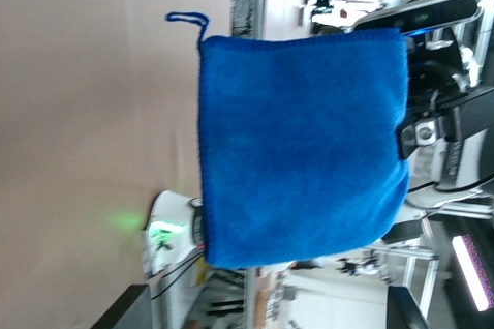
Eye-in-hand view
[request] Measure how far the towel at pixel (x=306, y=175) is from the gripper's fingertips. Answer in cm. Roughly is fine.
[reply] The towel at pixel (x=306, y=175) lies roughly 9cm from the fingertips.
